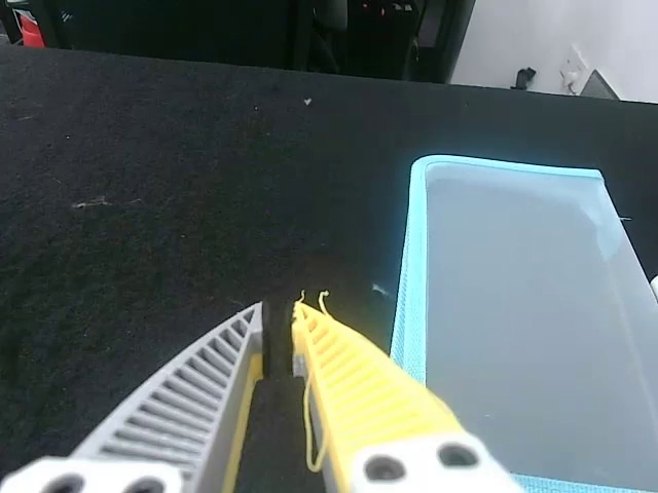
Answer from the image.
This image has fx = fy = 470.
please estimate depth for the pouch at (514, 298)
26.0 centimetres
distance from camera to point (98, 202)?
29.5 centimetres
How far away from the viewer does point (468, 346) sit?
23.6 centimetres
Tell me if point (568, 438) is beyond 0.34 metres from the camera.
No
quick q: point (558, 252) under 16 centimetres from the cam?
No
